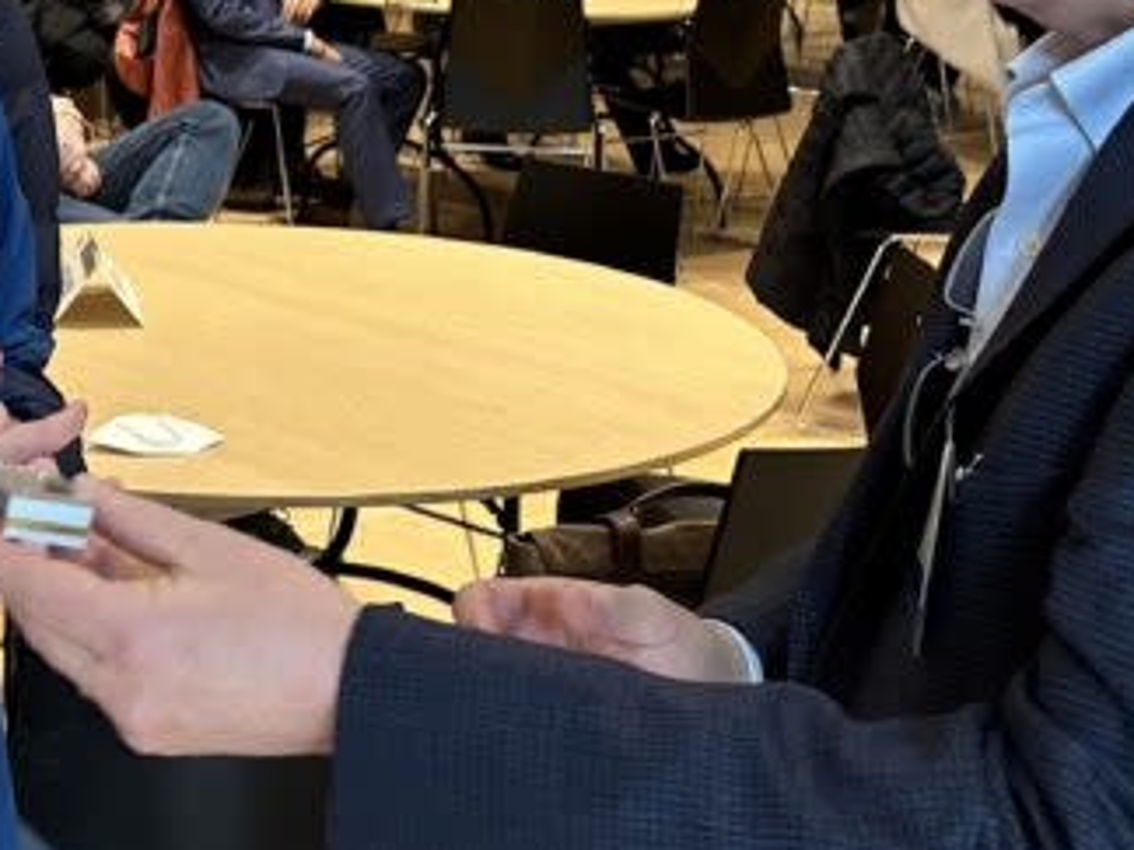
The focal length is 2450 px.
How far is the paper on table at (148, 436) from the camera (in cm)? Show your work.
Opposite edges: (88, 435), (221, 435)
True size ≈ 16.0 cm
Apparent size = 221 - 88 = 133 px
Depth = focal length · true size / apparent size = 2450 · 16.0 / 133 = 294.7 cm
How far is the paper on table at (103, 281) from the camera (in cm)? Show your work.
Opposite edges: (89, 232), (89, 329)
True size ≈ 14.0 cm
Apparent size = 329 - 232 = 97 px
Depth = focal length · true size / apparent size = 2450 · 14.0 / 97 = 353.6 cm
